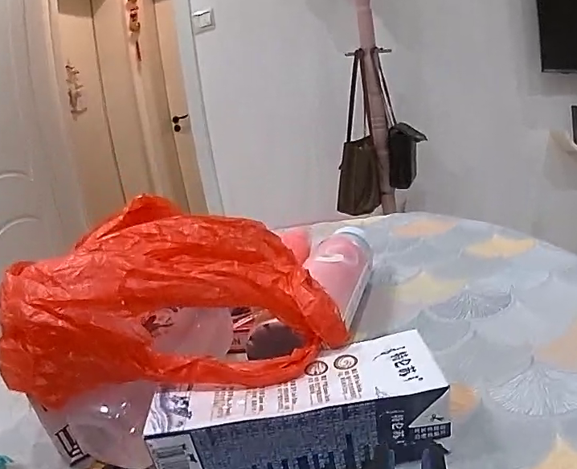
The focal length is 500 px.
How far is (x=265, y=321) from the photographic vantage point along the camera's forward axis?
0.840 feet

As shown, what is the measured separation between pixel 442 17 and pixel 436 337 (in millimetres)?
1682

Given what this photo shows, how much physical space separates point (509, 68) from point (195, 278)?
1782mm

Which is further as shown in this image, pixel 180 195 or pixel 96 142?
pixel 180 195

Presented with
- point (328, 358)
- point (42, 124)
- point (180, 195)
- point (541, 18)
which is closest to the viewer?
point (328, 358)

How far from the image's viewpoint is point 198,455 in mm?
184

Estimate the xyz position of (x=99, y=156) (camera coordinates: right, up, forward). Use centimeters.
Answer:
(-126.2, 55.5, 310.4)

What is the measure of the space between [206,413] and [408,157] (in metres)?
1.48

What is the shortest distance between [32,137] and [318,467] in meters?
2.22

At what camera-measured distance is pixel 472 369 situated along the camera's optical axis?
24.6 centimetres

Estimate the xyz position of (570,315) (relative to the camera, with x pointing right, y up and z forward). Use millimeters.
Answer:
(174, -46, 268)

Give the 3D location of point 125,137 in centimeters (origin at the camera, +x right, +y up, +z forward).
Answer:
(-114.1, 70.2, 328.2)

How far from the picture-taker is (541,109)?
1.68 metres

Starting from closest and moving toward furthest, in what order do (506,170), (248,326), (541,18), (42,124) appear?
(248,326) < (541,18) < (506,170) < (42,124)

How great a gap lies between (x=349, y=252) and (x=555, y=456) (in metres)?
0.20

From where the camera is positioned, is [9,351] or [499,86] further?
[499,86]

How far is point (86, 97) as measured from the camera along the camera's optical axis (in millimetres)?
2971

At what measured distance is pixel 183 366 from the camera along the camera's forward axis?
0.21m

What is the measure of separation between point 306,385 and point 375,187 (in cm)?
143.5

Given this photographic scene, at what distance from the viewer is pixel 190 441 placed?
0.597 feet

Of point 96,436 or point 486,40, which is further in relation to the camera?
point 486,40

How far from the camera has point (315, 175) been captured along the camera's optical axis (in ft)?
6.17

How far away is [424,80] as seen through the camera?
1.73 m
